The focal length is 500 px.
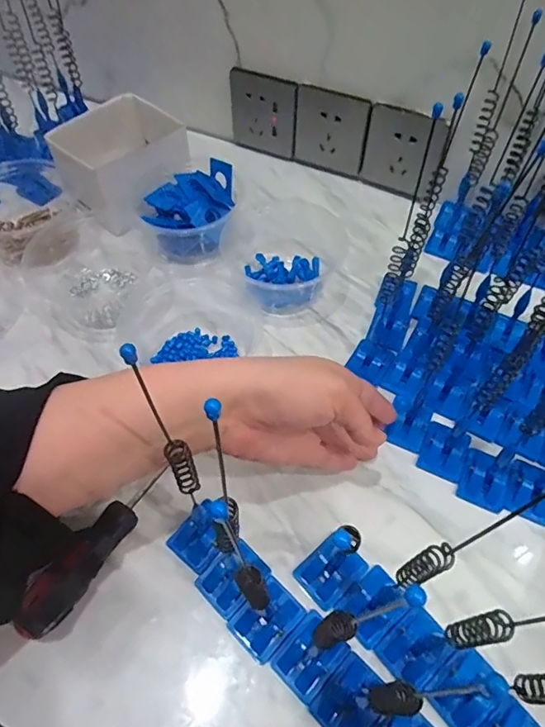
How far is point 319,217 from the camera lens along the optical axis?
19.63 inches

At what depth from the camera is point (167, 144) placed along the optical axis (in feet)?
1.693

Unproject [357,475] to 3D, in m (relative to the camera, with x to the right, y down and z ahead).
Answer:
(0.068, 0.089, 0.392)

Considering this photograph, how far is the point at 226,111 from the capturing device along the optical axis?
1.955 ft

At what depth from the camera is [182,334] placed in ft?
1.489

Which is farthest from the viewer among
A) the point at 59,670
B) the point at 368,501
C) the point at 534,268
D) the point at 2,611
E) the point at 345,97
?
the point at 345,97

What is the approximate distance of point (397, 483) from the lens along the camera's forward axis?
390 mm

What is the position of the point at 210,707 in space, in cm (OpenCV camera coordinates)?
(-3.9, 21.4, 30.8)

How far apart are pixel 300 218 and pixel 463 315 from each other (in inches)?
7.32

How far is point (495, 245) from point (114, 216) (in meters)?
0.379

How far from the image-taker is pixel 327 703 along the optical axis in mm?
307

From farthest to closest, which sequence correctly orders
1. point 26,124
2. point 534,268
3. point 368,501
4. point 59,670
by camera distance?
point 26,124, point 534,268, point 368,501, point 59,670

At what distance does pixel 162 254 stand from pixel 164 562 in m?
0.307

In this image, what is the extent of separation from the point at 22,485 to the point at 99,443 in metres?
0.041

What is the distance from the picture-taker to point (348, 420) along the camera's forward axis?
299mm

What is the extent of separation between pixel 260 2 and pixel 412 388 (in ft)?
1.361

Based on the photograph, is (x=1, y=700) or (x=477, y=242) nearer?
(x=1, y=700)

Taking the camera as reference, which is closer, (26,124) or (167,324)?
(167,324)

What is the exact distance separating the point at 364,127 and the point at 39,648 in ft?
1.813

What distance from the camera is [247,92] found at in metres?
0.568

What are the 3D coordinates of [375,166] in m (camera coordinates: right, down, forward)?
(0.117, -0.225, 0.566)

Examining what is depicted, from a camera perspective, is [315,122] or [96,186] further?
[315,122]

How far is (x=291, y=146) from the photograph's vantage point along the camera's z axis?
598 mm
